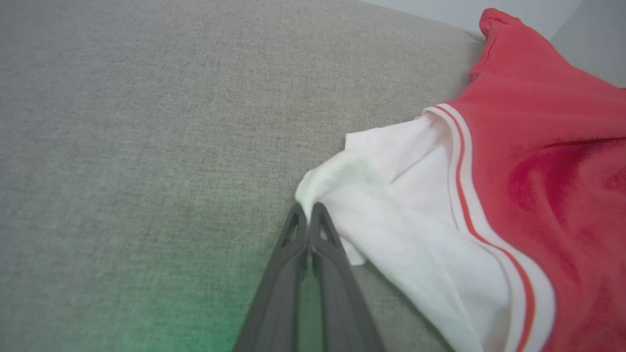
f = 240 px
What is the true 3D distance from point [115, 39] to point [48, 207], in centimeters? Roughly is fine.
12
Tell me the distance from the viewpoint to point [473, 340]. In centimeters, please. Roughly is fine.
9
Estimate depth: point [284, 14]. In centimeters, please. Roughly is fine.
21
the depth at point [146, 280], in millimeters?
89
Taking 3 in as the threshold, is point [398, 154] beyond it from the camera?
yes
